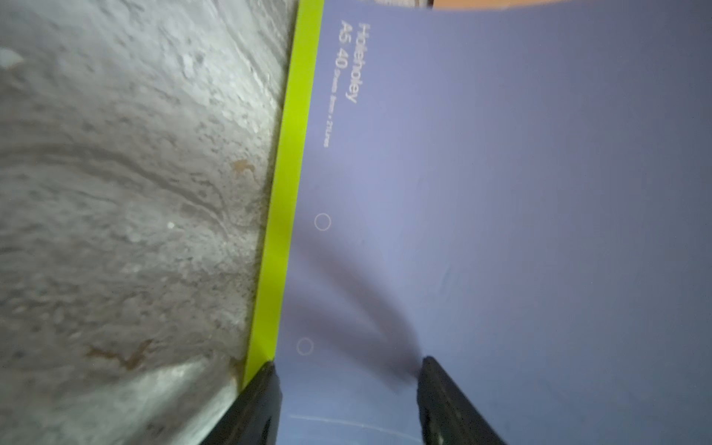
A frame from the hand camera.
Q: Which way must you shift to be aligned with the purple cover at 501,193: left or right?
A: Looks like right.
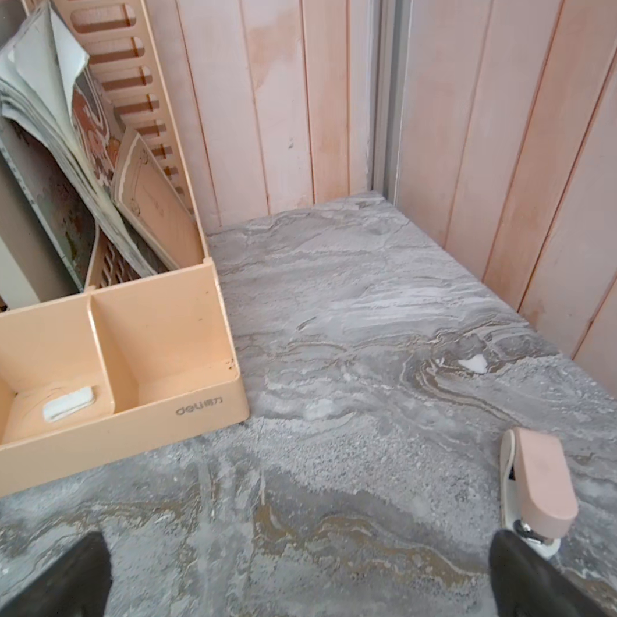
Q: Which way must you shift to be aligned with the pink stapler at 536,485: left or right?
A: Looks like right.
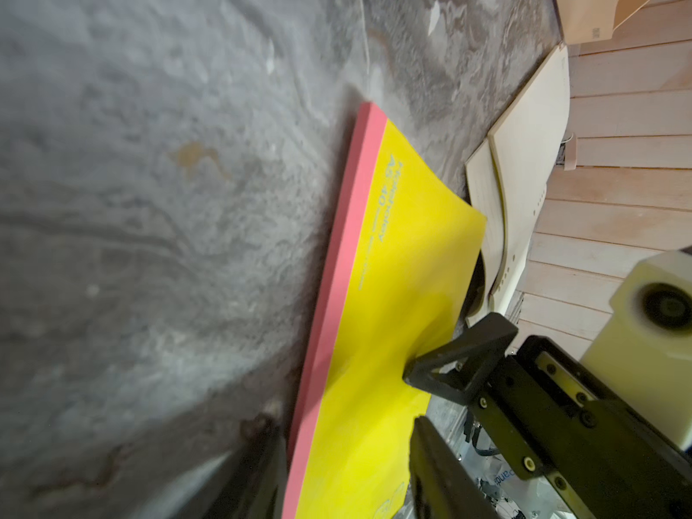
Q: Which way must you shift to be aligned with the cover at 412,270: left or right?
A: Looks like right.
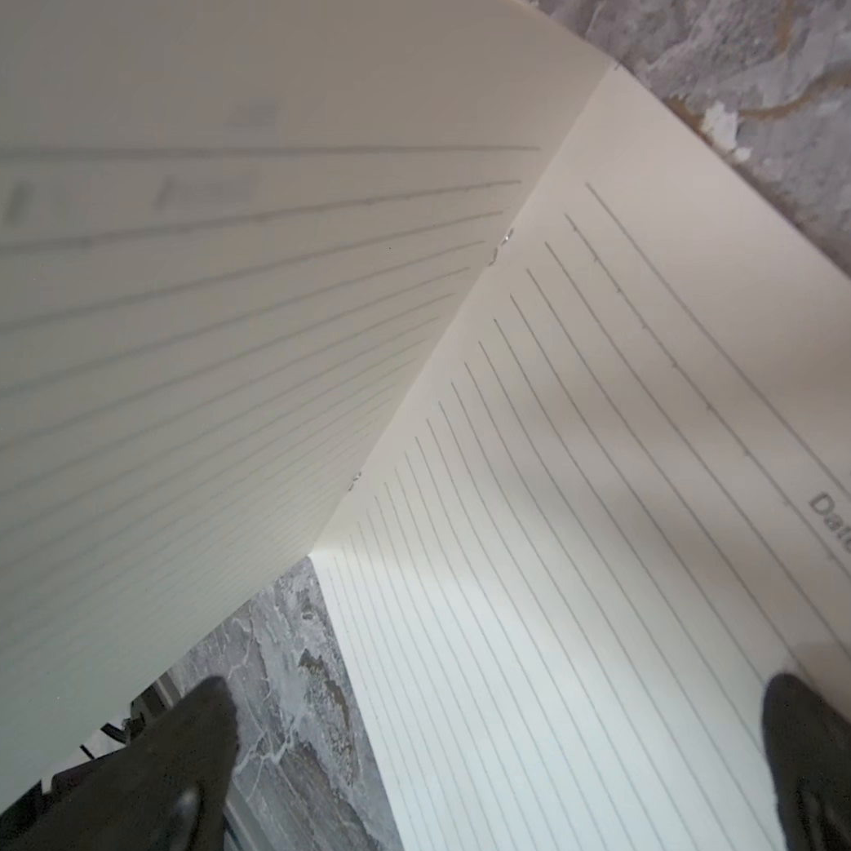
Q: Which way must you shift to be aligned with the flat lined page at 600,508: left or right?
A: Looks like right.
